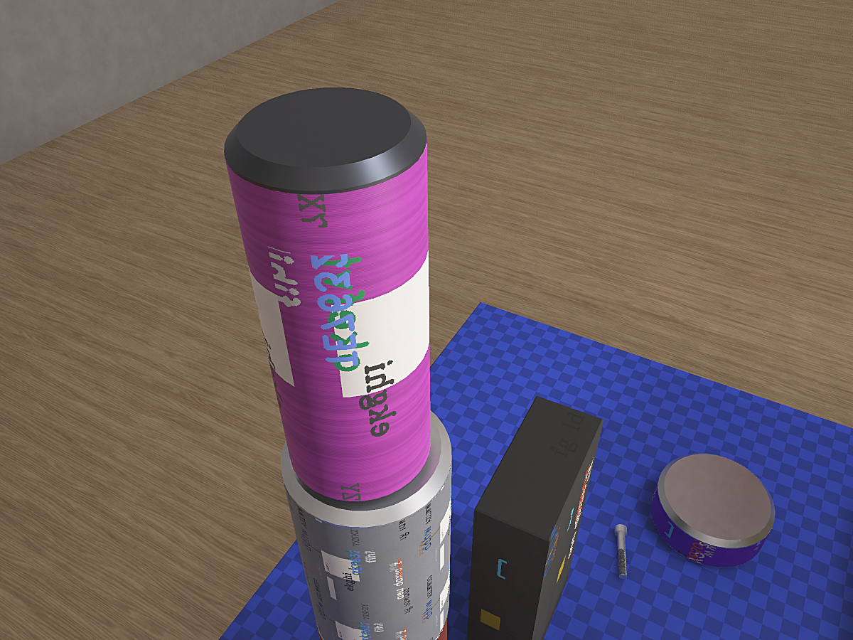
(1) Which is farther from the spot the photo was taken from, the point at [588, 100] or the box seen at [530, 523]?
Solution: point at [588, 100]
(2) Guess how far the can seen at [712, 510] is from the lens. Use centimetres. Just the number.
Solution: 54.0
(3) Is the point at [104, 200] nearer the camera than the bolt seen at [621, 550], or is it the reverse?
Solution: bolt seen at [621, 550]
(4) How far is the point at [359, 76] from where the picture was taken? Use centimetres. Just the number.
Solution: 320.3
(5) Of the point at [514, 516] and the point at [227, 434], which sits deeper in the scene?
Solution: point at [227, 434]
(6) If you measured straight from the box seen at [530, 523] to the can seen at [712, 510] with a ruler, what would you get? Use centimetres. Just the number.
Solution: 23.8
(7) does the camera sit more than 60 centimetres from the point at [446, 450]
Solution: no
